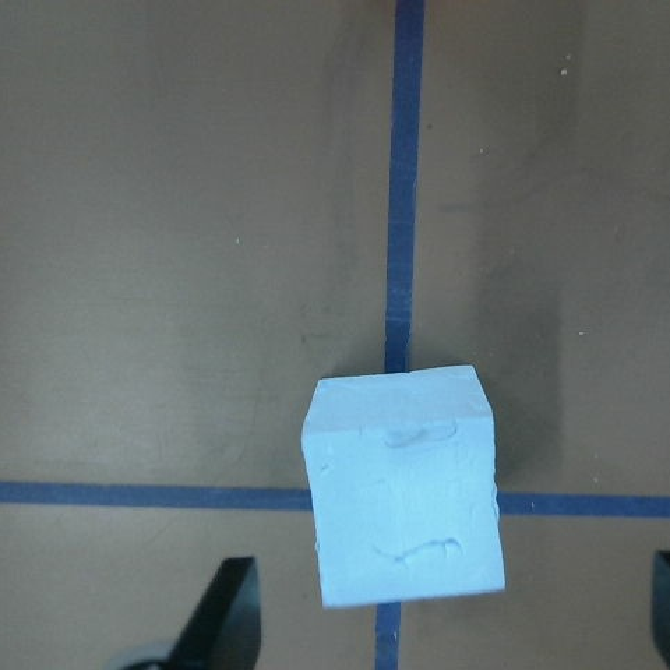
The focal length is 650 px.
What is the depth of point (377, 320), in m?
0.249
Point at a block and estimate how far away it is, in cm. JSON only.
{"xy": [395, 445], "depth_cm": 19.8}
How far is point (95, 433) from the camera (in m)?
0.257
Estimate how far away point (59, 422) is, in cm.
25.6
